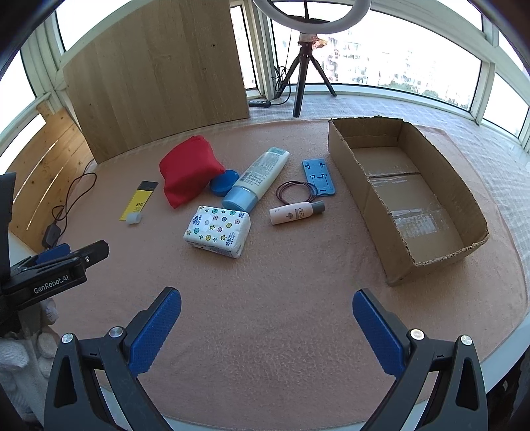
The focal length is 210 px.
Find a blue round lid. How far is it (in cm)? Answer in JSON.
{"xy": [221, 184], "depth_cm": 30.5}
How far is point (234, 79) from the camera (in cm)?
37.3
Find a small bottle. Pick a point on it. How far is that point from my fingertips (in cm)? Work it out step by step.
Where the fingertips would meet: at (267, 286), depth: about 12.9 cm
Small bottle: at (295, 211), depth: about 25.4 cm
Forward = object depth - fingertip depth = 25.4 - 12.9 = 12.5 cm
Right of the fingertips: about 3.5 cm
Down from the fingertips: about -6.0 cm
Straight-line distance = sqrt(forward^2 + right^2 + down^2) = sqrt(12.5^2 + 3.5^2 + (-6.0)^2) = 14.3 cm
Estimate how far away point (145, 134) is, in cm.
45.7
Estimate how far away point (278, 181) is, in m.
0.31
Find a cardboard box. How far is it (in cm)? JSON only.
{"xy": [424, 219], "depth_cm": 23.1}
